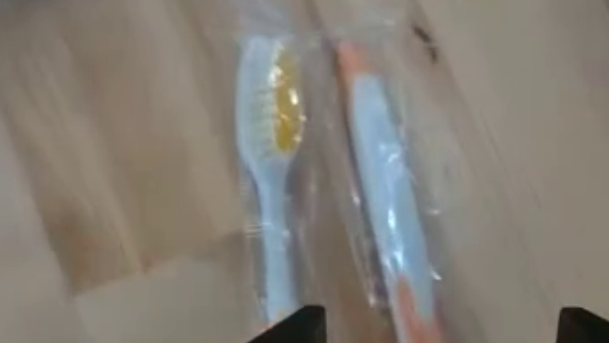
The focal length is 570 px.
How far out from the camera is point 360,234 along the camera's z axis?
13.9 cm

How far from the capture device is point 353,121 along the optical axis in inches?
5.67

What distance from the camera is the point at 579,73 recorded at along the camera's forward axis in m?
0.148

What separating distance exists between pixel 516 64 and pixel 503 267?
0.176 ft

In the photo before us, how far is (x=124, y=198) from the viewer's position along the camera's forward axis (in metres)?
0.141

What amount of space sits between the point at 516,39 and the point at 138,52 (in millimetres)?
95

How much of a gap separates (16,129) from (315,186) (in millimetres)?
69

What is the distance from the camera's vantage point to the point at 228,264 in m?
0.138

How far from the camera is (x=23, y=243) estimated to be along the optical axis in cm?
13.9

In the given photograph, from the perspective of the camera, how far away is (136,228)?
13.9 centimetres

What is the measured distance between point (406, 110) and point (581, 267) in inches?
2.39

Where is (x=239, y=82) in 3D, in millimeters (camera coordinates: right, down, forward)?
(-15, -21, 146)

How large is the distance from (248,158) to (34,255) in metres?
0.053

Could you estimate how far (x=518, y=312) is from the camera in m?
0.136

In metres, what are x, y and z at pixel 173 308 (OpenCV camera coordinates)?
(-0.030, 0.032, 0.136)

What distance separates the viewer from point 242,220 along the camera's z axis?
5.50 inches

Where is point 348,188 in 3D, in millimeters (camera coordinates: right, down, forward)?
(11, 4, 141)

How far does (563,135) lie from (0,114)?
0.449 feet
